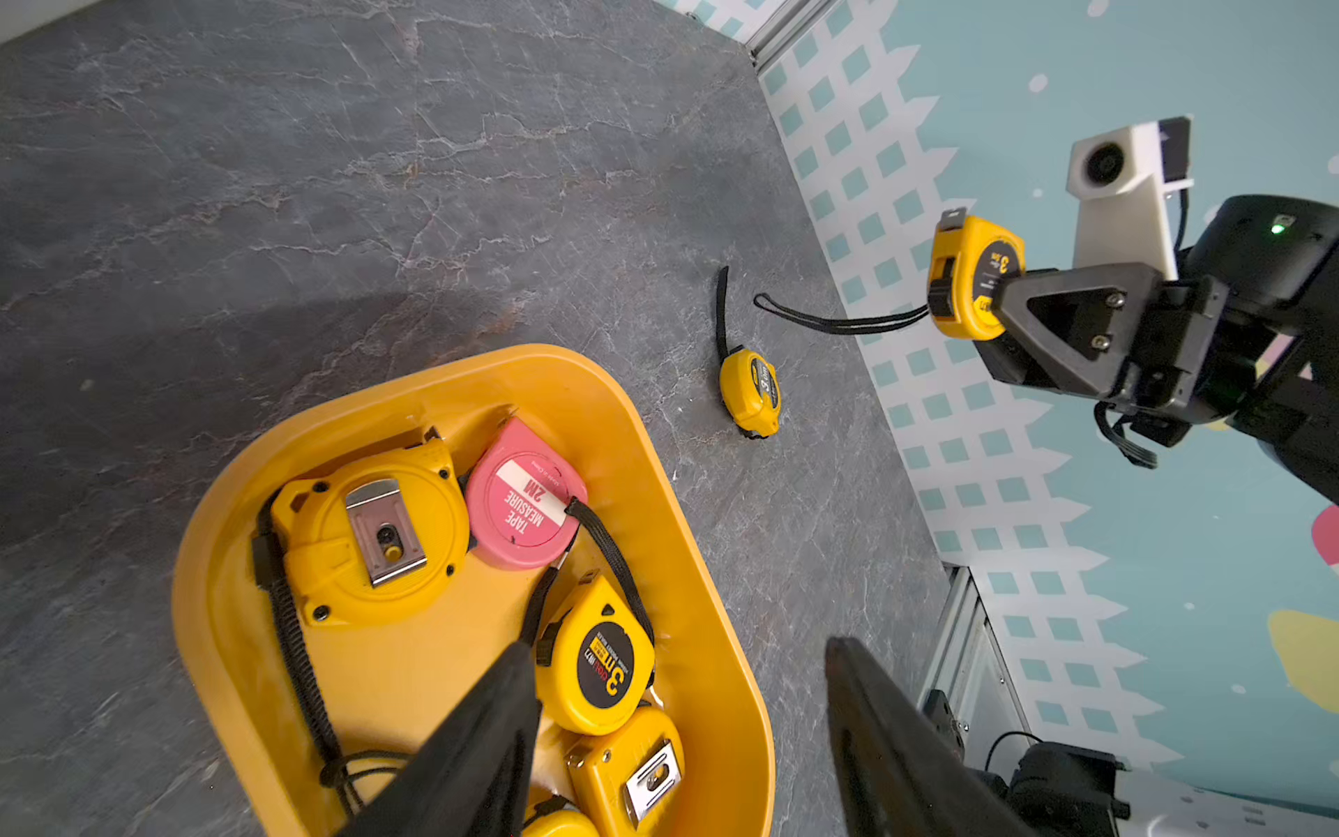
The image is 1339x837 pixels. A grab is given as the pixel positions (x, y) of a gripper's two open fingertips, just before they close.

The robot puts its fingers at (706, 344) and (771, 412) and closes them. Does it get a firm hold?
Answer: Yes

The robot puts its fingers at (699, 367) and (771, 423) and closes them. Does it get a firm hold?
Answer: Yes

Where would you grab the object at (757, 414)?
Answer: [[730, 345], [737, 441]]

